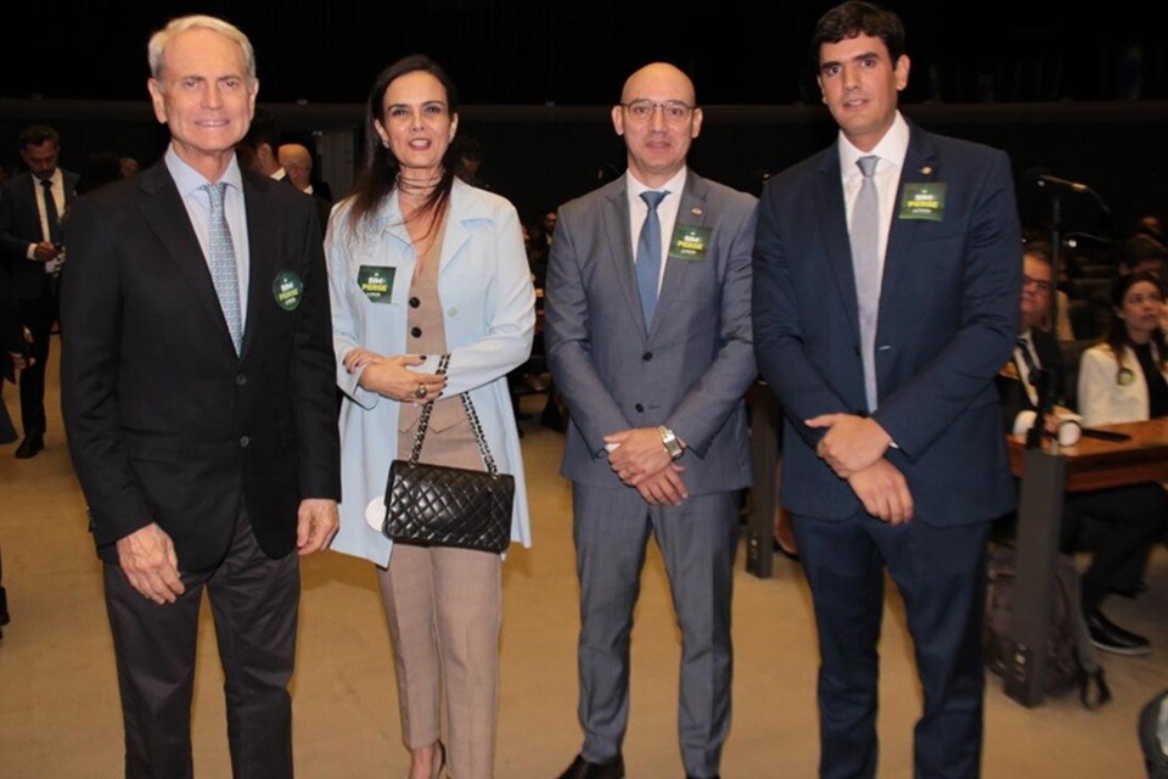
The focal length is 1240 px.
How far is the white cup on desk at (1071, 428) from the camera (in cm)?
375.0
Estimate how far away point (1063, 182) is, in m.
3.768
